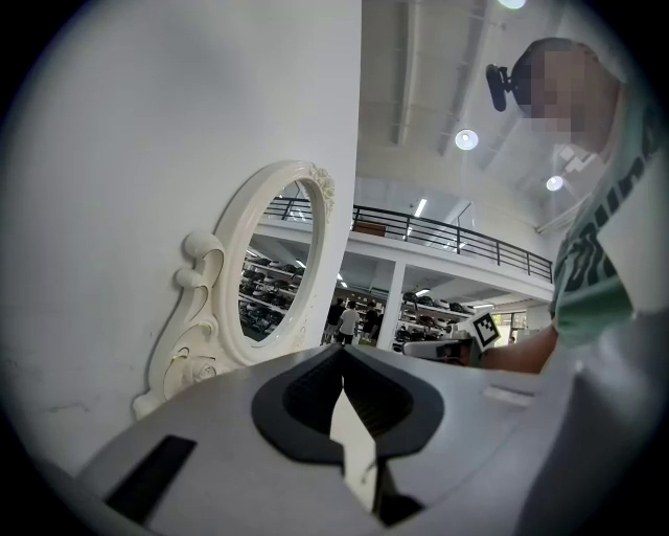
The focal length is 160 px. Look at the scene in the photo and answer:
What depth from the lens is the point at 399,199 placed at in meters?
4.876

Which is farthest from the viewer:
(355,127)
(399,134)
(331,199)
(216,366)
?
(399,134)

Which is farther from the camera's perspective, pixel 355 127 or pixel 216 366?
pixel 355 127

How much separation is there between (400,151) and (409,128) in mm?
712

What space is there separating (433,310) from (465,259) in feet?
4.672

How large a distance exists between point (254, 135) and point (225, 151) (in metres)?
0.088

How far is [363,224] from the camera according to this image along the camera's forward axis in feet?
12.377

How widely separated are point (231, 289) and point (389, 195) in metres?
5.613

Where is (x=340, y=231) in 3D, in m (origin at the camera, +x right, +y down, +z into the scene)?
(0.033, -0.273, 1.175)

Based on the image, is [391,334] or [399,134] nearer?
[391,334]

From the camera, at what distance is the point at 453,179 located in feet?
12.343

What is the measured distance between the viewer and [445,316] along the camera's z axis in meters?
2.930

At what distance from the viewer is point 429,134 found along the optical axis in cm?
322.1

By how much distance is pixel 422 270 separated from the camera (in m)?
3.315

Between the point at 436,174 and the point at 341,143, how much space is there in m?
4.801

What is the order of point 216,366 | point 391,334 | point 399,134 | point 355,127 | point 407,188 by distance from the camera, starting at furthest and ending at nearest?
1. point 407,188
2. point 399,134
3. point 391,334
4. point 355,127
5. point 216,366

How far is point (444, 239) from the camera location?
347.0cm

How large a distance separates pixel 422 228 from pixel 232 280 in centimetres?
427.0

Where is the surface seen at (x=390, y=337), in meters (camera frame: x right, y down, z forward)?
(1.082, 1.386, 2.893)

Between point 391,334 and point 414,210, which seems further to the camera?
point 414,210

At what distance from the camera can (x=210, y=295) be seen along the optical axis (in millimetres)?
227

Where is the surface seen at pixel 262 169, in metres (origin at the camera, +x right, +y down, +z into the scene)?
(-0.173, -0.235, 0.319)

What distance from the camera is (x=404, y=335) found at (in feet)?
10.110
